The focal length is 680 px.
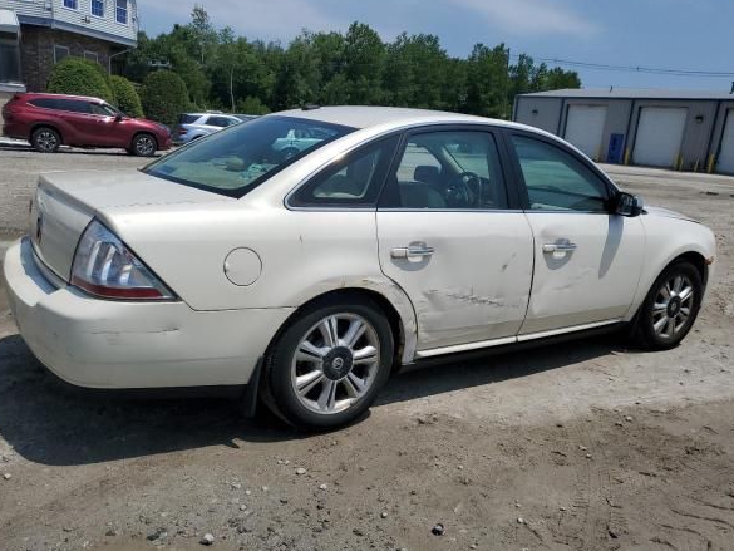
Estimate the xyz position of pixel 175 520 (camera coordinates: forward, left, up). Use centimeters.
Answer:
(280, 79, -101)

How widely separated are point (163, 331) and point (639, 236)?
3345 millimetres

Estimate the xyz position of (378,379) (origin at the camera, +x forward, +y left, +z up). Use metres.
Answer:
(3.69, -0.06, -0.56)

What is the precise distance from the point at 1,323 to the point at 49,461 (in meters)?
2.08

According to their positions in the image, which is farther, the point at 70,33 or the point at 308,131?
the point at 70,33

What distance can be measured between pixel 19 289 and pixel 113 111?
19.1 m

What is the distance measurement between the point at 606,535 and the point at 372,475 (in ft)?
3.52

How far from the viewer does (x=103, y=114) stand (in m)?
20.4

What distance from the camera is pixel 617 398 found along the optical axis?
441 cm

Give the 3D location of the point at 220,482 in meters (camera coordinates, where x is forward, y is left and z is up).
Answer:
(3.09, 0.67, -0.94)

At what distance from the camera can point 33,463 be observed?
10.2 ft

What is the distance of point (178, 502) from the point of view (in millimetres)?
2915

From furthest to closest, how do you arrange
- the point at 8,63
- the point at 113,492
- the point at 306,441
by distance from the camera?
the point at 8,63 > the point at 306,441 > the point at 113,492

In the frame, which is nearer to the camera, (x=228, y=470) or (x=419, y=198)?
(x=228, y=470)

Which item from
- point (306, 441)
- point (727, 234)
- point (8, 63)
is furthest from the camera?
point (8, 63)

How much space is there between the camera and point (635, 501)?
127 inches

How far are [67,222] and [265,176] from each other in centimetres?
96

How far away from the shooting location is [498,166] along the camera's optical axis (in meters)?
4.18

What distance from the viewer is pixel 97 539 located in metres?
2.65

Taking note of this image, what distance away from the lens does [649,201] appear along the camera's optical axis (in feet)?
58.2

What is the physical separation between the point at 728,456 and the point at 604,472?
821 millimetres

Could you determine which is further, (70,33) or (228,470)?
(70,33)

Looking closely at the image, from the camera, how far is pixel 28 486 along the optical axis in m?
2.95
